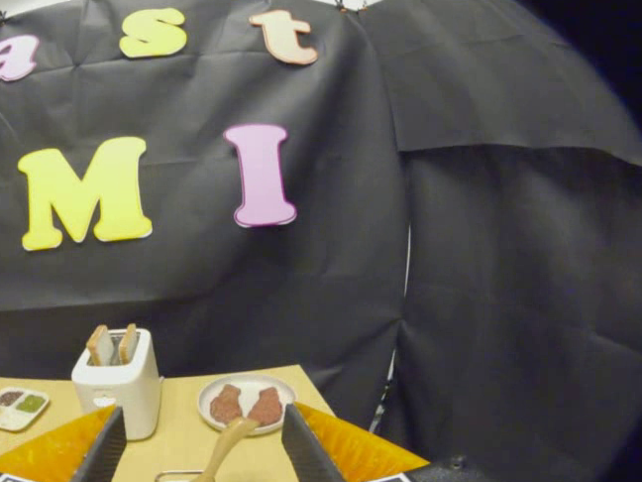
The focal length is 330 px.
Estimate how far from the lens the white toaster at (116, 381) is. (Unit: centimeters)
36.3 centimeters
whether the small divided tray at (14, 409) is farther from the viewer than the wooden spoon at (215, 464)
yes
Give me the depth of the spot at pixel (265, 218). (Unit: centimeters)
83.6 centimeters
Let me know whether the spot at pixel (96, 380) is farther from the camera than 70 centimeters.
no
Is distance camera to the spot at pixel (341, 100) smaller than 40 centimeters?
no
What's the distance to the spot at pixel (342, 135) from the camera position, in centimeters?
94.6 centimeters
